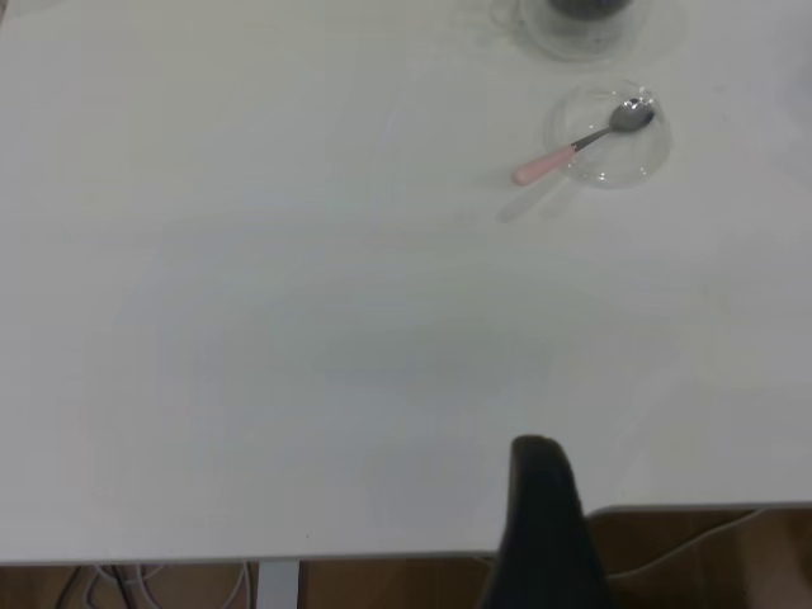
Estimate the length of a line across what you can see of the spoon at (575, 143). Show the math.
Real size ≈ 11.9 cm
Edge pixels: (513, 175), (650, 106)
Size in the image = √((650 − 513)² + (175 − 106)²) = 153 px
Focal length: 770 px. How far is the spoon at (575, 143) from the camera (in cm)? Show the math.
Distance from the camera = focal length × real size / size in the image = 770 × 11.9 / 153 = 59.9 cm
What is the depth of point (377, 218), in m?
0.55
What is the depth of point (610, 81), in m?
0.59
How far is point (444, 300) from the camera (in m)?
0.52
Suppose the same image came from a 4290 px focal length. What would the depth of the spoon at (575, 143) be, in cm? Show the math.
Distance from the camera = focal length × real size / size in the image = 4290 × 11.9 / 153 = 333.7 cm
